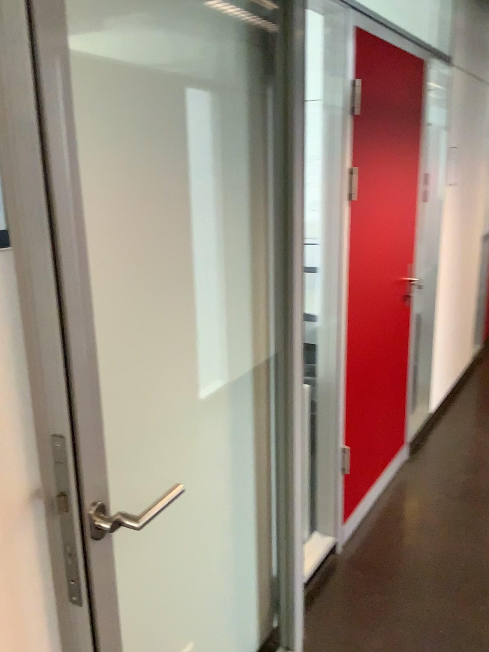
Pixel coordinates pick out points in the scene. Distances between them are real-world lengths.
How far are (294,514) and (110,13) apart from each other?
57.9 inches

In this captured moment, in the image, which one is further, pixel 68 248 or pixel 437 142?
pixel 437 142

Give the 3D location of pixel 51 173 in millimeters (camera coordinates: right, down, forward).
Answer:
(-278, -220, 851)

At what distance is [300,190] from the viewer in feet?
5.53

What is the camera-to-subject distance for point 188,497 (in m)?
1.58

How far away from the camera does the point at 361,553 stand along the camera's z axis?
8.43 ft

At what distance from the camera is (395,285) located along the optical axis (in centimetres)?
297

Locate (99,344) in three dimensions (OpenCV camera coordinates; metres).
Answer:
(-0.30, 0.04, 1.20)

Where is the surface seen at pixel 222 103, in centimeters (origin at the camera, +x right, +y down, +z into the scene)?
(-6, -56, 149)

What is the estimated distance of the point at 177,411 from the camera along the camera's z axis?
1.48m

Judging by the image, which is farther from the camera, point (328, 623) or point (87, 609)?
point (328, 623)

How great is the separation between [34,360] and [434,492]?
2.59 metres

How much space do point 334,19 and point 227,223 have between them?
3.24ft

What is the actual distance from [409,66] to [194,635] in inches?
99.8

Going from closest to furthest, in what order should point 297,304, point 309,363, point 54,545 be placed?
point 54,545
point 297,304
point 309,363

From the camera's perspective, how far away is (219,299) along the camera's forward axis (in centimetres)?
159

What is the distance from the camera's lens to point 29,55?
0.82m

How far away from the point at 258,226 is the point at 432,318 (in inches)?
91.7

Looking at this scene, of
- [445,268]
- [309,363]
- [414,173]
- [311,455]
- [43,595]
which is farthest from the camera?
[445,268]

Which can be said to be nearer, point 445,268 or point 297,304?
point 297,304

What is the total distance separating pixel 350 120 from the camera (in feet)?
7.31

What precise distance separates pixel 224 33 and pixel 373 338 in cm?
169

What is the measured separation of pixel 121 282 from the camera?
124cm
